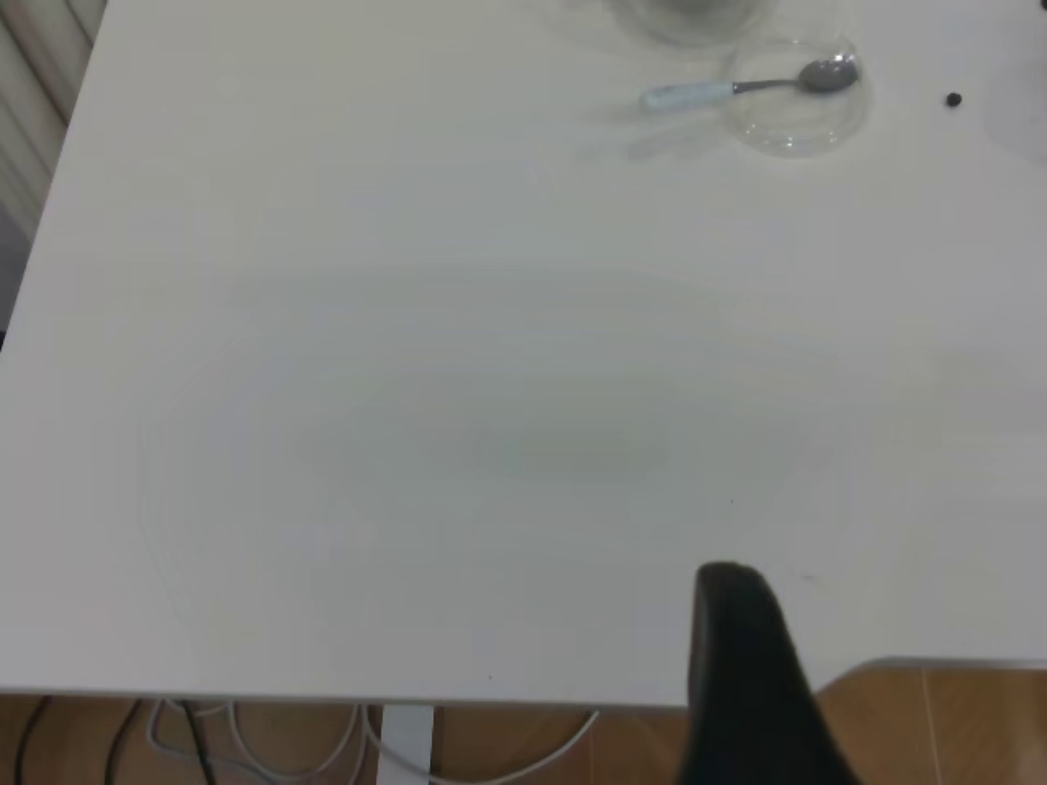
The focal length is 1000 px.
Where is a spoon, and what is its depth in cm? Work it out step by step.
Location: (835, 74)
Endpoints: (643, 108), (858, 69)
Size in the image = sqrt((858 - 643)^2 + (108 - 69)^2) = 219 px
Real size: about 12.8 cm
Distance = focal length * real size / size in the image = 1000 * 12.8 / 219 = 58.4 cm
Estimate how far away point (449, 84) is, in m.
0.594
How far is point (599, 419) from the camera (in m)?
0.498
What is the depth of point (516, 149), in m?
0.572
